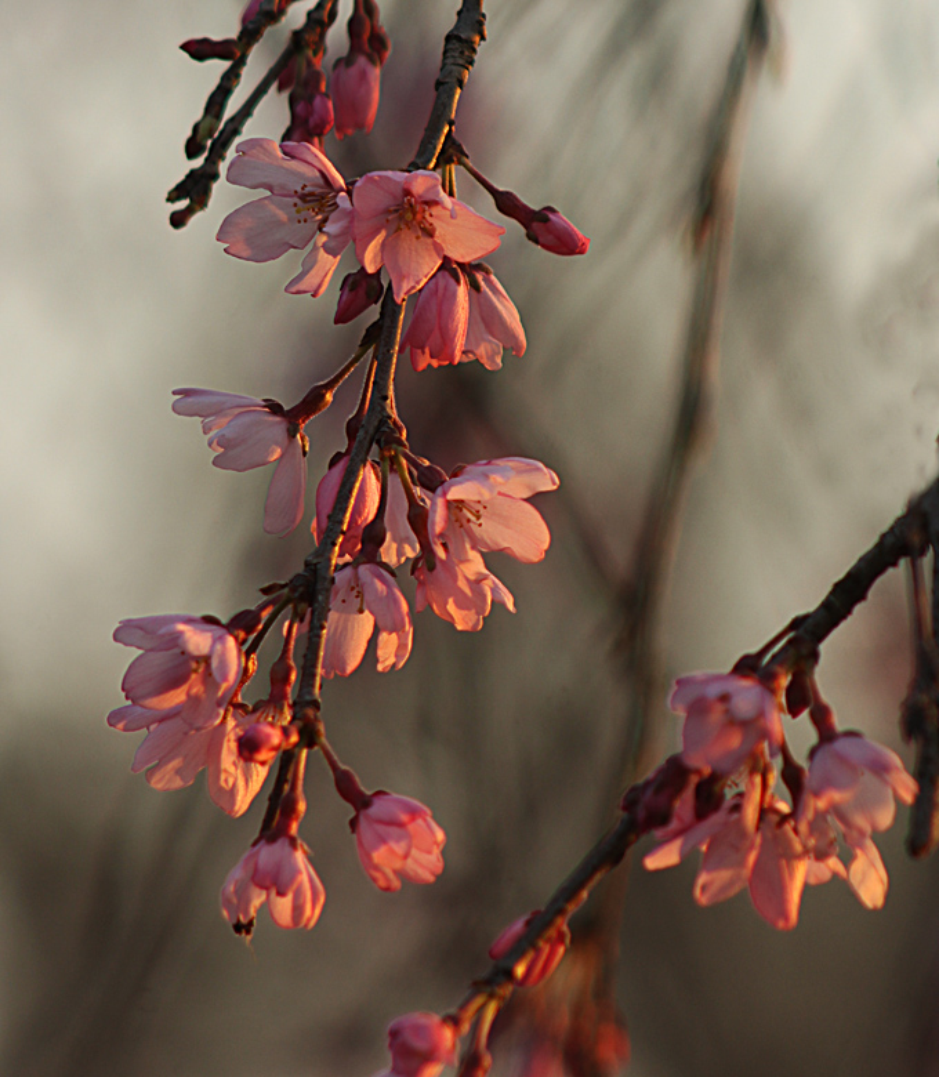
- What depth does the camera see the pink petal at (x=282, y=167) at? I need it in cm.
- 22.6 cm
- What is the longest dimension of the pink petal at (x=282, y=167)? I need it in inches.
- 0.7 in
